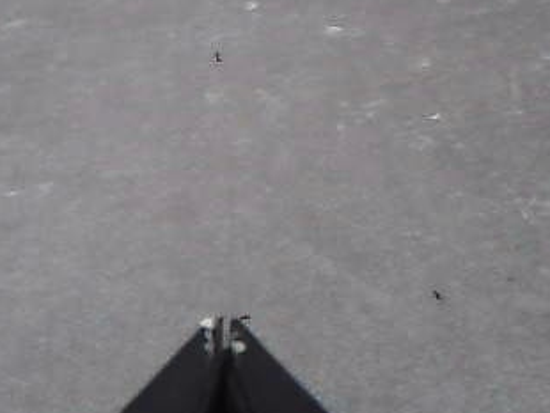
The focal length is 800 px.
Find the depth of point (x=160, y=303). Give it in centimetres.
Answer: 32.7 cm.
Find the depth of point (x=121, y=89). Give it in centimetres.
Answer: 49.8 cm.
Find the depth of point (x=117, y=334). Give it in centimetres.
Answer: 31.6 cm.
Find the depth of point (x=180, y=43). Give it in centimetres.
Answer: 54.7 cm.
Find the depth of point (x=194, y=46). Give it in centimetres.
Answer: 53.7 cm.
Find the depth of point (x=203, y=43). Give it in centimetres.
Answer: 54.1 cm.
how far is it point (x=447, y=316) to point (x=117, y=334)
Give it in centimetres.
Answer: 12.6 cm.
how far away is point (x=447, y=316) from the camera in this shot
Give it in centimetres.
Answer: 30.0 cm.
